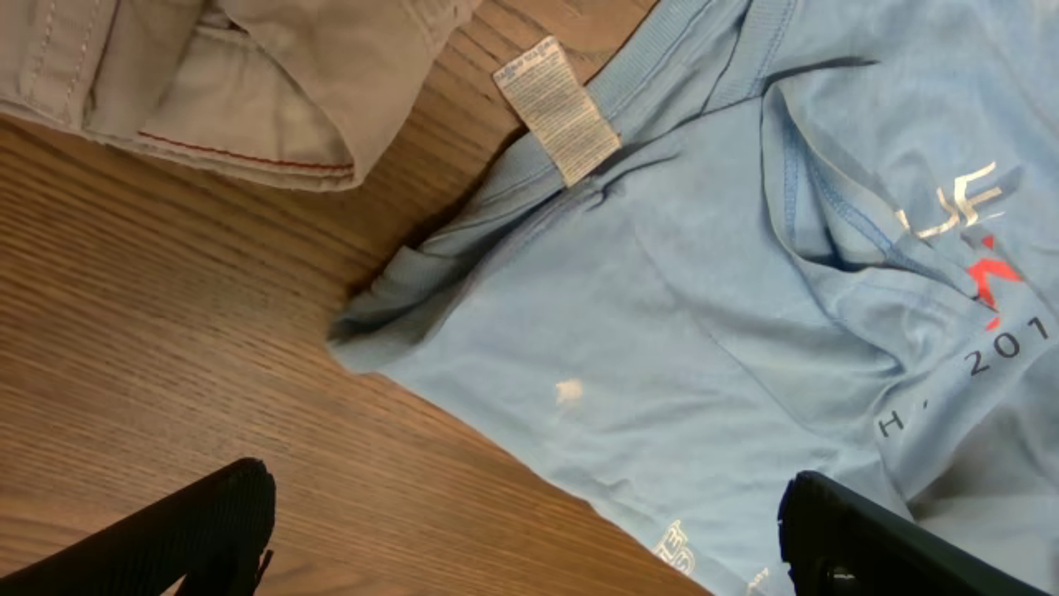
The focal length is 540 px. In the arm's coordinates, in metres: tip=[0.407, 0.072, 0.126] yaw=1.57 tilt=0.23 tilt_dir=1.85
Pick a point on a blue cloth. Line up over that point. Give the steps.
Blue cloth: pixel (725, 320)
Where the gripper would land: (458, 262)
Gap right in the image ≈ 0.119 m
Gap up in the image ≈ -0.034 m
Image right, in the arm's axes = (cos(yaw), sin(yaw)) = (cos(1.57), sin(1.57)) = (0.001, 1.000)
Image up, in the arm's axes = (-sin(yaw), cos(yaw)) = (-1.000, 0.001)
Move = gap right × image right + gap up × image up = 0.119 × (0.001, 1.000) + (-0.034) × (-1.000, 0.001) = (0.034, 0.119) m
New position = tip + move = (0.407, 0.072) + (0.034, 0.119) = (0.441, 0.191) m
Distance to move = √(0.034² + 0.119²) = 0.124 m
Lined up already (within 0.02 m)? 0.124 ≥ 0.02, so no
